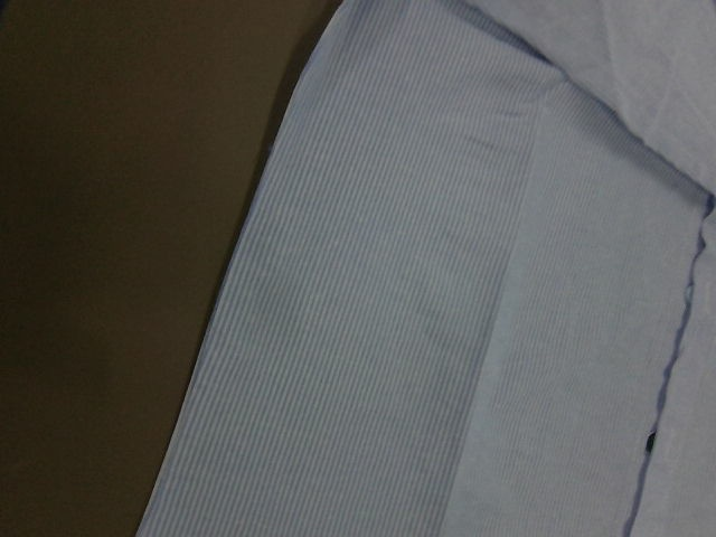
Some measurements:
the surface at (273,279) depth estimate	22.9 cm.
the surface at (305,458) depth estimate	23.5 cm.
the surface at (660,285) depth estimate	31.0 cm.
the surface at (464,345) depth estimate	26.1 cm.
the surface at (113,54) depth estimate	20.8 cm.
the surface at (213,139) depth estimate	22.1 cm.
the surface at (188,222) observed depth	21.8 cm.
Distance (the surface at (213,139), the surface at (305,458))	14.6 cm.
